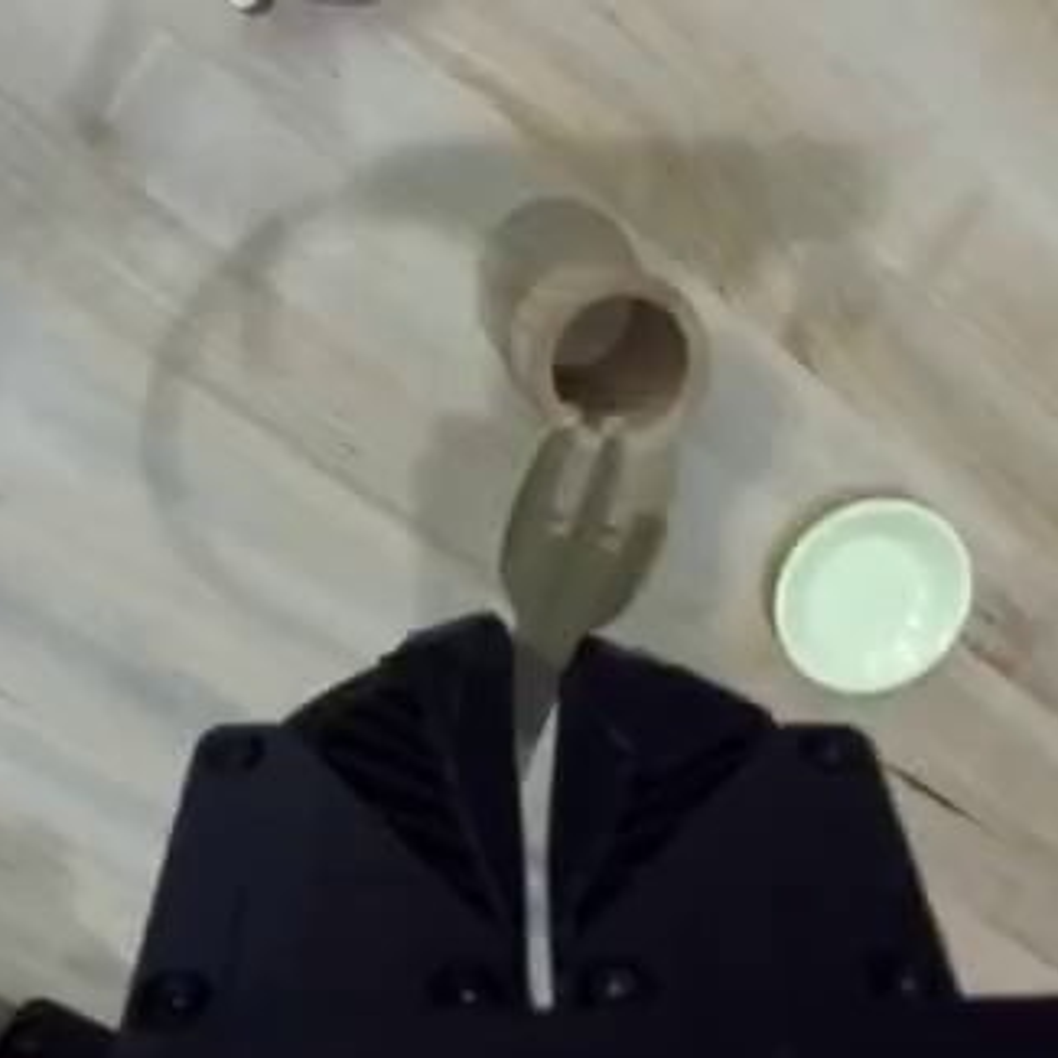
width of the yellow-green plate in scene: 84 mm
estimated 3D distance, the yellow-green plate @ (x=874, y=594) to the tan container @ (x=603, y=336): 158 mm
